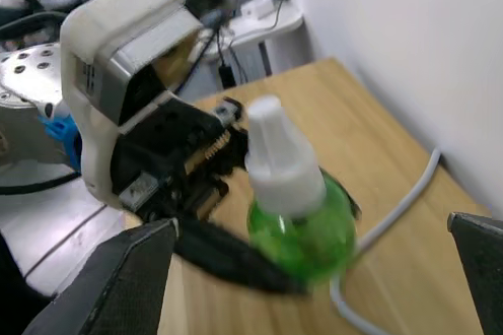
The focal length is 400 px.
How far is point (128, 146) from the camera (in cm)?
18.4
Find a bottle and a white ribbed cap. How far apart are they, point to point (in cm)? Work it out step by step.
Bottle: at (299, 220), depth ≈ 16.6 cm
White ribbed cap: at (286, 180), depth ≈ 15.4 cm
Difference in the image plane ≈ 1.8 cm
Depth difference = 16.6 − 15.4 = 1.2 cm
Distance = √(difference in the image plane² + depth difference²) = √(1.8² + 1.2²) = 2.2 cm
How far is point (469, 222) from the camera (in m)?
0.095
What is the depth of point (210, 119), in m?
0.196
